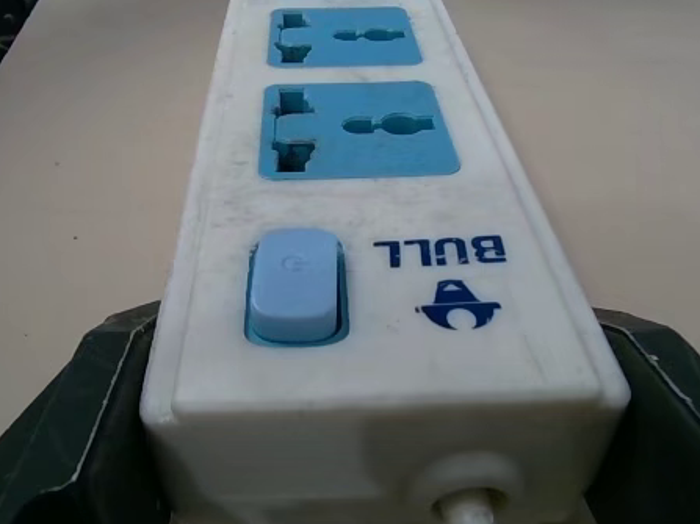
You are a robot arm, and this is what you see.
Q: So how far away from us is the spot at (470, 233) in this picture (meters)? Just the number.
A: 0.087
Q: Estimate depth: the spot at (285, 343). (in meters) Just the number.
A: 0.072
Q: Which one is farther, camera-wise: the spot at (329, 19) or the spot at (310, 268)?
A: spot at (329, 19)
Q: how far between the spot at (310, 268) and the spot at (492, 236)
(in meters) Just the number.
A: 0.027
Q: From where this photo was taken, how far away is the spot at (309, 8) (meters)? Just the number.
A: 0.149
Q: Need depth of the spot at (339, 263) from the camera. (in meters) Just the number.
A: 0.080
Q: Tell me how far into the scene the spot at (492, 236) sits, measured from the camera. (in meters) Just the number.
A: 0.086
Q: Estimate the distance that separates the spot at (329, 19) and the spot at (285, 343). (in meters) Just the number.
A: 0.098
